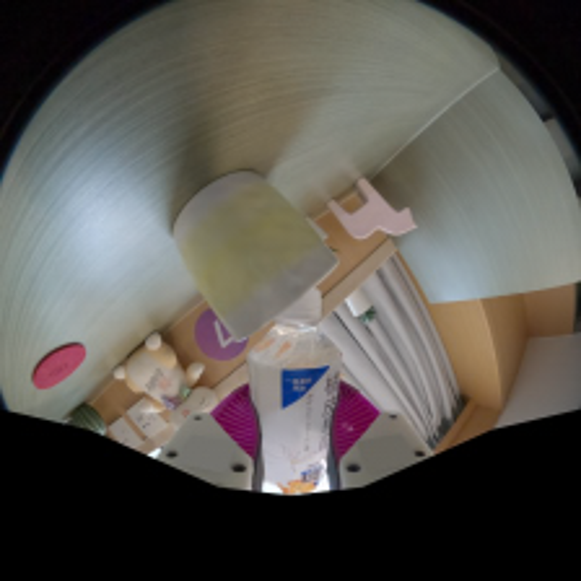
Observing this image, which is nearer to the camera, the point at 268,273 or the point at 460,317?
the point at 268,273

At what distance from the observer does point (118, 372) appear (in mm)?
306

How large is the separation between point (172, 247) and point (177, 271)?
0.056 meters

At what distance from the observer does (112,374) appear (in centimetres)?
33.3

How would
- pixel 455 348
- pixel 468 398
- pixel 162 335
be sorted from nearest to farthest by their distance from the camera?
pixel 162 335, pixel 455 348, pixel 468 398

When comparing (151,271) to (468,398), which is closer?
(151,271)

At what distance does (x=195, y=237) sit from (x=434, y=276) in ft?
1.967

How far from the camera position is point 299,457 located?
103mm

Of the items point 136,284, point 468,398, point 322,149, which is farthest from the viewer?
point 468,398

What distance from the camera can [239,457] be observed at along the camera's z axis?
69mm

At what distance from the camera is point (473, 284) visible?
41.3 centimetres

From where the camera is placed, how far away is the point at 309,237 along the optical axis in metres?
0.123

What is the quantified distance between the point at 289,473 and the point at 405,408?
1.076 metres

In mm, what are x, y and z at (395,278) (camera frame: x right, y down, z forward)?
(417, -44, 841)

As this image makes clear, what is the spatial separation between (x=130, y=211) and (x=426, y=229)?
55.7 centimetres

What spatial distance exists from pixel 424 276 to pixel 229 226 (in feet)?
1.998

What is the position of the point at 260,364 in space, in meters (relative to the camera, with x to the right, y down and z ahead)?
(-0.015, 0.036, 0.105)

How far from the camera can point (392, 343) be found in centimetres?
87.4

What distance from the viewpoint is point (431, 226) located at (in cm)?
43.8

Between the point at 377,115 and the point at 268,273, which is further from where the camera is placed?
the point at 377,115

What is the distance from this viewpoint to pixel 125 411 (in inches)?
15.03

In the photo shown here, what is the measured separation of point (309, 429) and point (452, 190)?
466 millimetres

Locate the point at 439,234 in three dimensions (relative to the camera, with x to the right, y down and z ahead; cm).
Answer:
(34.3, -12.7, 43.1)
